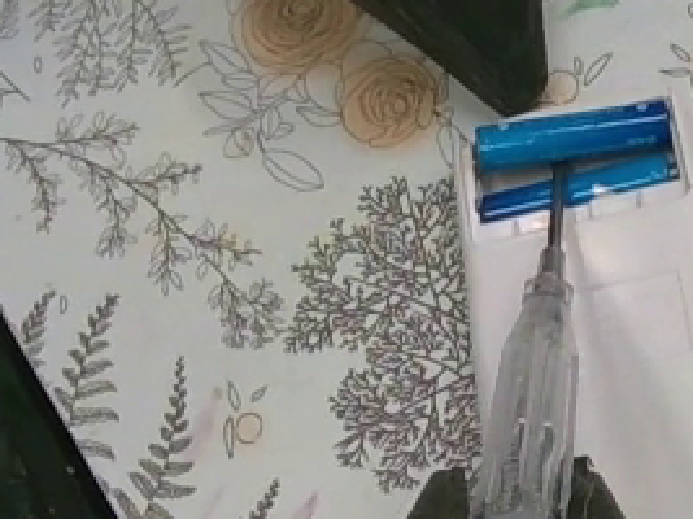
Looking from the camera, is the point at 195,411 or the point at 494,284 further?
the point at 195,411

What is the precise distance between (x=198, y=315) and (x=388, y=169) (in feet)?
0.196

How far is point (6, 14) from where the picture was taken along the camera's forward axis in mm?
337

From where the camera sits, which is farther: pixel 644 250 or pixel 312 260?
pixel 312 260

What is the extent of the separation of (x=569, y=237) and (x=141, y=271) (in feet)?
0.387

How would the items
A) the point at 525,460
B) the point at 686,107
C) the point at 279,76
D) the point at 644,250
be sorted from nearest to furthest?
the point at 525,460
the point at 644,250
the point at 686,107
the point at 279,76

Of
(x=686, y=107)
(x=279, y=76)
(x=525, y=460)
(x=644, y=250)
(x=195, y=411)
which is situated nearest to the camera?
(x=525, y=460)

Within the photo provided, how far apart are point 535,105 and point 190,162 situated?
0.095m

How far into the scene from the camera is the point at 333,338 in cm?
24.7

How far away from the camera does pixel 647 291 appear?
0.203 m

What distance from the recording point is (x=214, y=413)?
0.252 m

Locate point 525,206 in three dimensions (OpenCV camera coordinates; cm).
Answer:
(3.9, -1.2, 22.0)

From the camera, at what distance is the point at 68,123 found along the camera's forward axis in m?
0.309

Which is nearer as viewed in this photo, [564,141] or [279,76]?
[564,141]

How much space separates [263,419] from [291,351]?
17mm

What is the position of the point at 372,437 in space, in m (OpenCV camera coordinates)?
(0.006, 0.041, 0.233)

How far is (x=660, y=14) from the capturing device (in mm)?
247

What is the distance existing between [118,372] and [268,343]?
1.63 inches

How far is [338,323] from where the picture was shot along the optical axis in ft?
0.814

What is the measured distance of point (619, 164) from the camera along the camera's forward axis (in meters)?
0.218

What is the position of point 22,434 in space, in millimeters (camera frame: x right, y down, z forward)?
(-82, 46, 277)

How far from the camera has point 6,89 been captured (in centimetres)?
32.4

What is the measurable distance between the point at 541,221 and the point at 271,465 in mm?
85
